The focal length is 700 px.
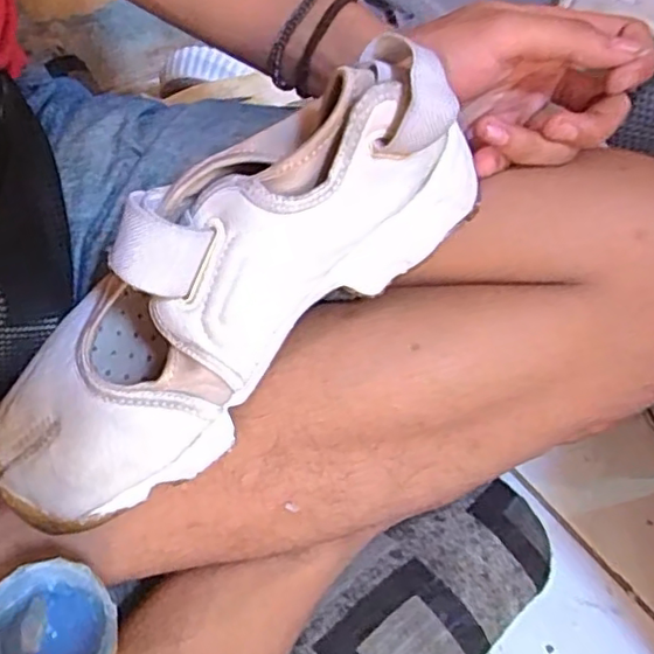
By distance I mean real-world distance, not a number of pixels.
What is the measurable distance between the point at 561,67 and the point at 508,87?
0.97 inches

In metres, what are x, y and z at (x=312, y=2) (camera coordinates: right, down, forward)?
(-0.008, -0.167, 0.352)

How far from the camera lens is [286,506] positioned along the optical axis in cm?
33.0

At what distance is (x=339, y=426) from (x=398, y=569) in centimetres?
11.5

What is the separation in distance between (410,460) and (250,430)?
0.075m

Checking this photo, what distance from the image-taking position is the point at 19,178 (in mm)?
332

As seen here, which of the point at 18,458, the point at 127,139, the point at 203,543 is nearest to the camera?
the point at 18,458

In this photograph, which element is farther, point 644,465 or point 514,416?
point 644,465

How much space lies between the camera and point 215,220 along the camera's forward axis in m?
0.271

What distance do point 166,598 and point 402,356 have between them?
15.9cm

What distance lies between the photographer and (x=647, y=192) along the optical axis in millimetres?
338

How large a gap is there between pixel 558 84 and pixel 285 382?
204mm

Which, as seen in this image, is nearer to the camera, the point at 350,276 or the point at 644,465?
the point at 350,276

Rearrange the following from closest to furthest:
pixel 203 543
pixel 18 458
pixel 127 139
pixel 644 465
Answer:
pixel 18 458
pixel 203 543
pixel 127 139
pixel 644 465

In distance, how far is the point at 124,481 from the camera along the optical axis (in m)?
0.288

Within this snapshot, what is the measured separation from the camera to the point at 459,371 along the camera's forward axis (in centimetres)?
32.3

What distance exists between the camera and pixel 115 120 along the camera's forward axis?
384mm

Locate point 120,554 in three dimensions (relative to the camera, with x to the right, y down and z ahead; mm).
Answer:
(-95, 104, 317)

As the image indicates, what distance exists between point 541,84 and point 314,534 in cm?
24.4

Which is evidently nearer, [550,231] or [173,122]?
[550,231]

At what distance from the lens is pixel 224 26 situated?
0.362 m

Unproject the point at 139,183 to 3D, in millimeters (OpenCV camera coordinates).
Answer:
(-102, -78, 365)

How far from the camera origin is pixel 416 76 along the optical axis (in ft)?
0.814
